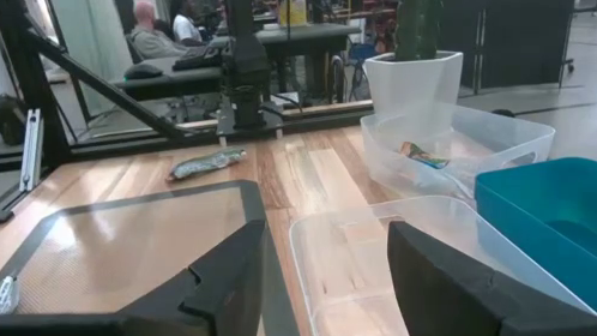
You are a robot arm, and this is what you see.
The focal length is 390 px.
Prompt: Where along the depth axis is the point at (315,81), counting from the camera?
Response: 154.4cm

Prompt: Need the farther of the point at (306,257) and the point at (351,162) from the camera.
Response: the point at (351,162)

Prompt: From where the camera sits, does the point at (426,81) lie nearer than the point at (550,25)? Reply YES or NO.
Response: YES

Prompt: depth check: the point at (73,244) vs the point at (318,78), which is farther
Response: the point at (318,78)

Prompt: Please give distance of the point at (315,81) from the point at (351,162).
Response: 99.8cm

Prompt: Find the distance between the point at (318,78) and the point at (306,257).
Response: 122.7cm

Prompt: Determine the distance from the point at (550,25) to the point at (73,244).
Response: 382.9cm

